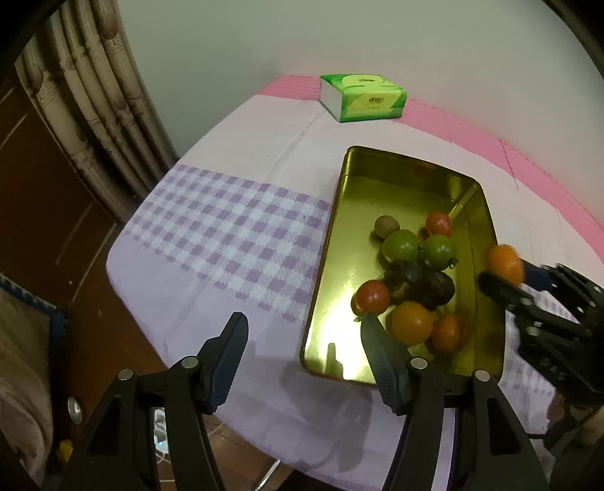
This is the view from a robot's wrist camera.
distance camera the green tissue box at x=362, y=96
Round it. 30 centimeters.
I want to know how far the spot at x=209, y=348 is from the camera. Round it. 8 centimeters.
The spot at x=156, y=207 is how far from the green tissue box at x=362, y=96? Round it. 36 centimeters.
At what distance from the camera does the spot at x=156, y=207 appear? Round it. 27 centimeters.
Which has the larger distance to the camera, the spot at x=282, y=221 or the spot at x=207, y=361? The spot at x=282, y=221.
